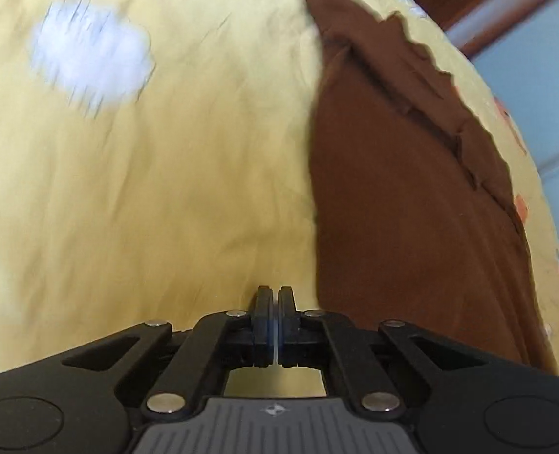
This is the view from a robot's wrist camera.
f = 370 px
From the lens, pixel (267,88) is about 21.3 centimeters away.
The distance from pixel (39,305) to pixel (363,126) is 23.7 centimeters.
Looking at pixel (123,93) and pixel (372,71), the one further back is pixel (372,71).
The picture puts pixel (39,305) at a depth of 9.9 centimeters.
